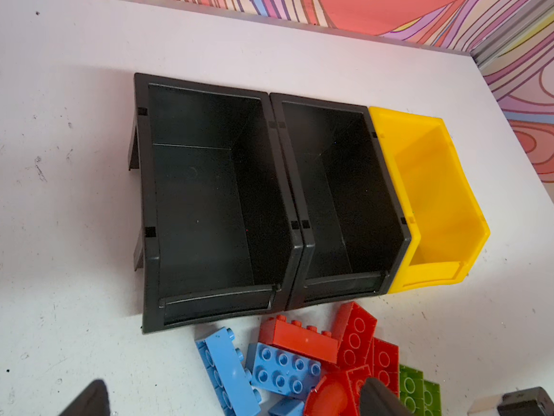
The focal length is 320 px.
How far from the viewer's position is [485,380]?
0.40 m

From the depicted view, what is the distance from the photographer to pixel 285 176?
0.28m

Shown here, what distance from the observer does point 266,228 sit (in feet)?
0.94

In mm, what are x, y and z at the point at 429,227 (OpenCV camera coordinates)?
(189, 24, 438)

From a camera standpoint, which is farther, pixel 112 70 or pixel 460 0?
pixel 460 0

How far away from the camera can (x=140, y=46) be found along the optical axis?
0.35 meters

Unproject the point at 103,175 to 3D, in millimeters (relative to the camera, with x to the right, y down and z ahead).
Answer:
(-159, -28, 275)

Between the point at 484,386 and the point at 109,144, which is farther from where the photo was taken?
the point at 484,386

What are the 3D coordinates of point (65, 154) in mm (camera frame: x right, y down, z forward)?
(-191, -45, 266)

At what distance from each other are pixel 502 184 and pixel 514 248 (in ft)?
0.36

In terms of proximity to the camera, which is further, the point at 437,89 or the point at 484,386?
the point at 437,89

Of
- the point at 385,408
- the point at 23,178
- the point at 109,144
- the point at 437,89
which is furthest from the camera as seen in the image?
the point at 437,89

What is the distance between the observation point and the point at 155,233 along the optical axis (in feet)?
0.69

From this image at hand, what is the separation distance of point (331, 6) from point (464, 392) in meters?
0.53

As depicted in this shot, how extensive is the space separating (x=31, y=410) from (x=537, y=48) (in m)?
0.95

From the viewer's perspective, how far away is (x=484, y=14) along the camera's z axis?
27.12 inches

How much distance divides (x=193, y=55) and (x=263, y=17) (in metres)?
0.17

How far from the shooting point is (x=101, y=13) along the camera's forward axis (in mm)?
344

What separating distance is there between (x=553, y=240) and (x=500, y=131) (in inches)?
7.73

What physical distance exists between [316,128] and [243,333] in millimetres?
210

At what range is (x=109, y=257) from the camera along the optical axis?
0.25 meters

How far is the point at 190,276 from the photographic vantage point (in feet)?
0.91

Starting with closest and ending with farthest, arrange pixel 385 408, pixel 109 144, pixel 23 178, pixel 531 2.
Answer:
pixel 385 408, pixel 23 178, pixel 109 144, pixel 531 2
